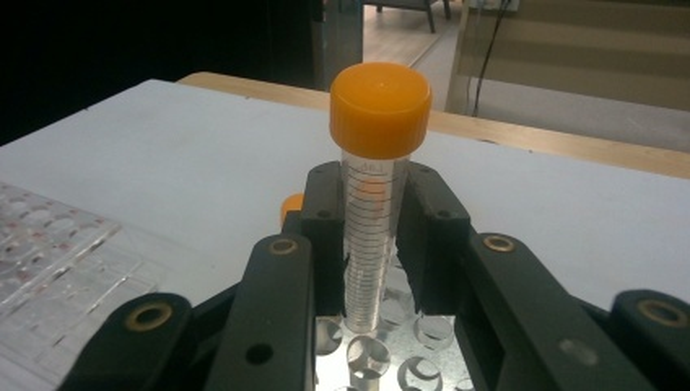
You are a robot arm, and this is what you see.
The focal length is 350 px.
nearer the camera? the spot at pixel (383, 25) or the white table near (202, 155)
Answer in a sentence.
When the spot at pixel (383, 25) and the white table near (202, 155) are compared by distance to the camera, the closer is the white table near (202, 155).

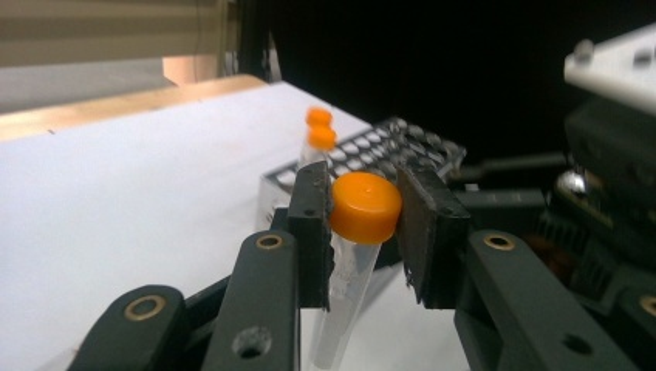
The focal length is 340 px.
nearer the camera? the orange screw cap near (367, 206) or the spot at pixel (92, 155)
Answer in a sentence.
When the orange screw cap near (367, 206) and the spot at pixel (92, 155) are compared by distance to the camera, the closer is the orange screw cap near (367, 206).

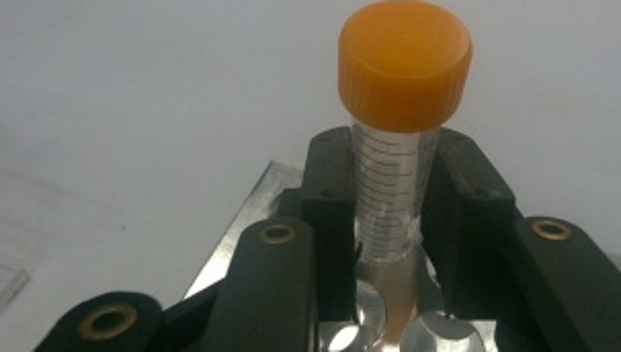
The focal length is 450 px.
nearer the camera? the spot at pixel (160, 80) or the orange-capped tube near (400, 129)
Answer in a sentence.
When the spot at pixel (160, 80) and the orange-capped tube near (400, 129) are compared by distance to the camera, the closer is the orange-capped tube near (400, 129).

